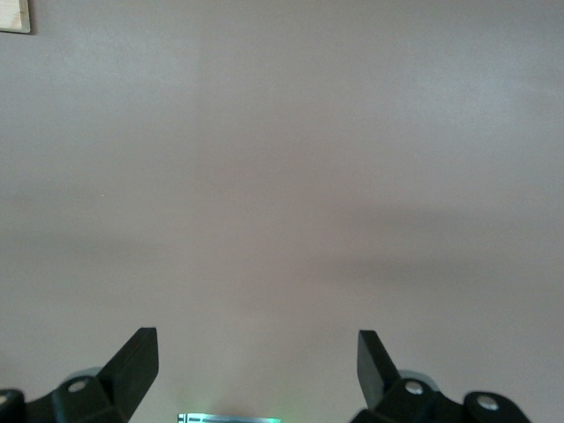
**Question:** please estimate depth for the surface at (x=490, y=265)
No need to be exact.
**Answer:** 22 inches

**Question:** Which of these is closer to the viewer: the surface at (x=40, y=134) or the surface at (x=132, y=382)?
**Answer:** The surface at (x=132, y=382)

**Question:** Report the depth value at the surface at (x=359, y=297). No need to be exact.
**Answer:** 23 inches

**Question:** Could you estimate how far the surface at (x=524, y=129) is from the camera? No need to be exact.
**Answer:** 20 inches

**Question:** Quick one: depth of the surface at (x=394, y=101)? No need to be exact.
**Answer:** 20 inches

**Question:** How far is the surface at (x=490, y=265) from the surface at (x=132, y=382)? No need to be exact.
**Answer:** 24 inches

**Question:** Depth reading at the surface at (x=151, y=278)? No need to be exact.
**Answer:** 22 inches

